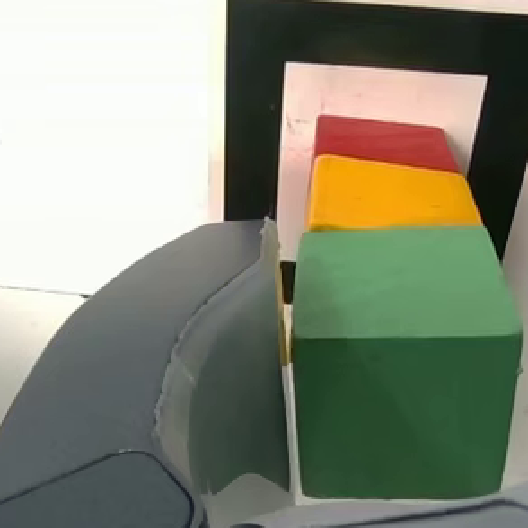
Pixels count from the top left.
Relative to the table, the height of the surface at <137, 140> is 0 mm.
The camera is 217 mm above the table.
